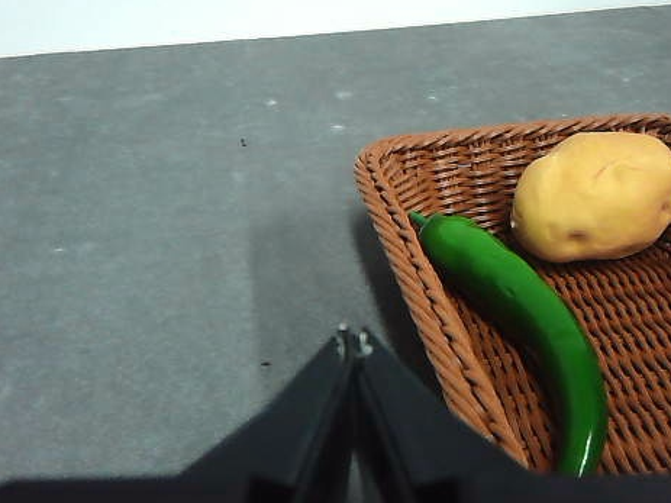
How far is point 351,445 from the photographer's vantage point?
0.121 metres

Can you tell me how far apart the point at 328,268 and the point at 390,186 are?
0.199ft

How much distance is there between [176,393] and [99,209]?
0.181 meters

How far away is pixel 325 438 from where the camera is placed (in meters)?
0.094

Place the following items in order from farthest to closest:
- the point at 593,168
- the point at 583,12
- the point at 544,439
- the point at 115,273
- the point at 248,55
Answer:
the point at 583,12 > the point at 248,55 > the point at 115,273 > the point at 593,168 > the point at 544,439

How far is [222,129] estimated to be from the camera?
20.74 inches

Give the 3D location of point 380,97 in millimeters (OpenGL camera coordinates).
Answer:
(40, 136, -574)

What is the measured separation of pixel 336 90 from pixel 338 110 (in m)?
0.048

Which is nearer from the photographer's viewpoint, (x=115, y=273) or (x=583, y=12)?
(x=115, y=273)

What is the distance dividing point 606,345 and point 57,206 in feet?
1.114

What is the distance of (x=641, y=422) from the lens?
25.5cm

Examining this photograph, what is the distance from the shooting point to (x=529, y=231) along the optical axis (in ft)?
1.051

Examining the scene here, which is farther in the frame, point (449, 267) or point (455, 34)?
point (455, 34)

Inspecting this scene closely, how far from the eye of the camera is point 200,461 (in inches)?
3.35

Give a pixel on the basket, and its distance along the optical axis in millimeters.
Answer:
(661, 361), 281 millimeters

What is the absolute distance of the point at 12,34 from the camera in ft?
2.252

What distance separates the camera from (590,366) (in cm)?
24.8

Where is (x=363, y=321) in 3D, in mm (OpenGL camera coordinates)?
(14, -35, -329)
